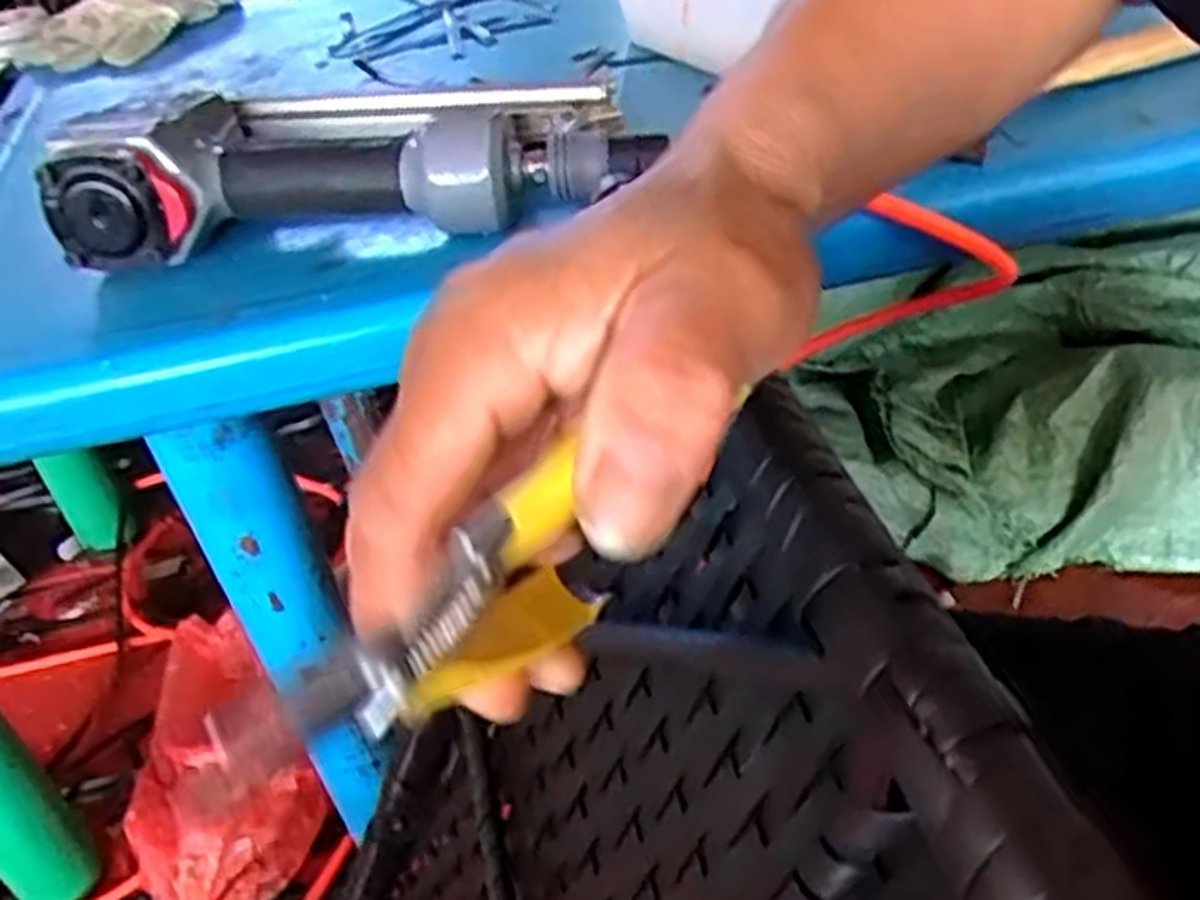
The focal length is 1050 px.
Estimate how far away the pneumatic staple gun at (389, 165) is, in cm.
48.5
